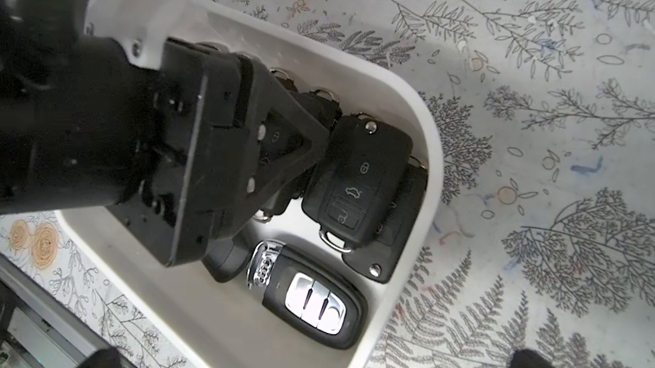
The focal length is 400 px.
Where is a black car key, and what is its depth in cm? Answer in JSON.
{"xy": [304, 294], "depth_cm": 23.5}
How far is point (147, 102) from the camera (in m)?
0.134
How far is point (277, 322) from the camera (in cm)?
24.2
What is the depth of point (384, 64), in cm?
25.8
